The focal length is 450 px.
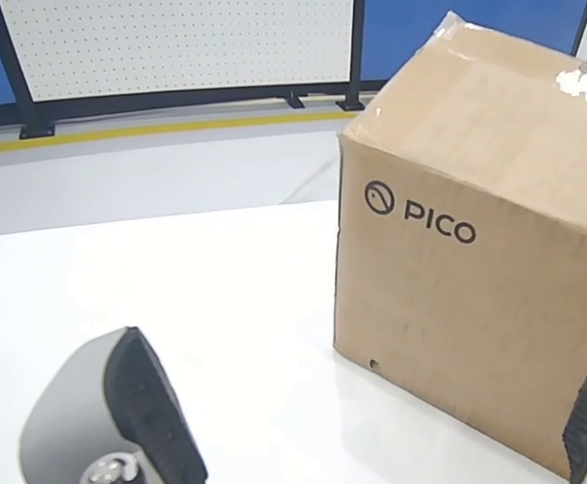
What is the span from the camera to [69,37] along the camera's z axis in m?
2.125

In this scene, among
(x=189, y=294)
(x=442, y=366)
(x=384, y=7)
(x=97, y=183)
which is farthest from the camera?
(x=384, y=7)

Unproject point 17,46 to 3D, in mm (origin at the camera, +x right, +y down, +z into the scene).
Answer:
(-1097, -763, 2084)

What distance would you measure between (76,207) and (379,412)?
1678mm

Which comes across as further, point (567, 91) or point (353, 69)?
point (353, 69)

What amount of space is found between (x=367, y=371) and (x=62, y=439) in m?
0.256

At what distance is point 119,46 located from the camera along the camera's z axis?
220.1 cm

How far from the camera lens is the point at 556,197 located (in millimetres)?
183

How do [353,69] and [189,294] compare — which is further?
[353,69]

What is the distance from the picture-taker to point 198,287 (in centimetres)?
39.7

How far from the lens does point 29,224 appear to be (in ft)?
5.407

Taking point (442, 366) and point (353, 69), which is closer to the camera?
point (442, 366)

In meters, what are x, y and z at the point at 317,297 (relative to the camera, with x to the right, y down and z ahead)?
(0.020, 0.047, 0.383)

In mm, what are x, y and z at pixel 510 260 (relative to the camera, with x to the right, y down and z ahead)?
(102, 7, 200)

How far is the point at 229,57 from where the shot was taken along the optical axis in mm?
2368

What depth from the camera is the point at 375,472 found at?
0.816 feet

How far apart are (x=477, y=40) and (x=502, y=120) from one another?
0.070 m

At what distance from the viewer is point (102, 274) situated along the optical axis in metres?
0.415

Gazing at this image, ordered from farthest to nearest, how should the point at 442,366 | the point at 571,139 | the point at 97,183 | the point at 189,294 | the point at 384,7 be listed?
the point at 384,7 → the point at 97,183 → the point at 189,294 → the point at 442,366 → the point at 571,139

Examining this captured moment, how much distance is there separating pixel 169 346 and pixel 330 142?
6.509ft

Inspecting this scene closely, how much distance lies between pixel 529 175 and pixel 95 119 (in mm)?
2439

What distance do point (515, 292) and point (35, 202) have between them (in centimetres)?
186.3

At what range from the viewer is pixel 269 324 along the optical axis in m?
0.358
